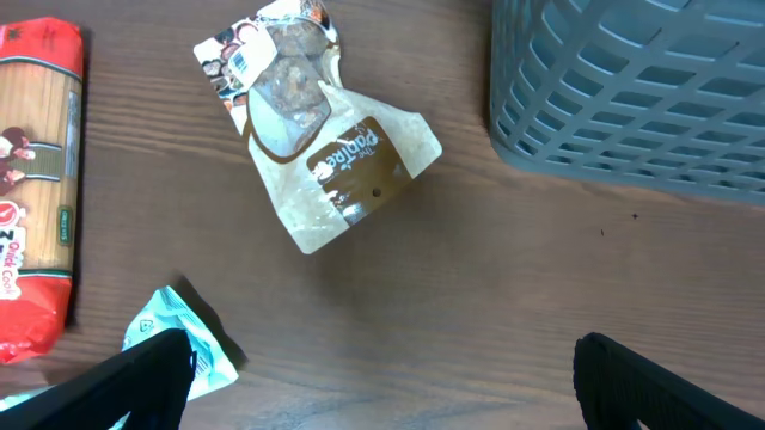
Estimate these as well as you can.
Question: On which side, left or right, of the fingers is the red-orange pasta packet @ column 35, row 179?
Answer: left

Question: Does the small teal packet @ column 210, row 361 lie left or right of the jaws?
Answer: left

Question: Measure how far the brown-and-white snack bag @ column 318, row 142 is from the gripper's fingertips. Answer in cm. Digits only.
Answer: 24.9

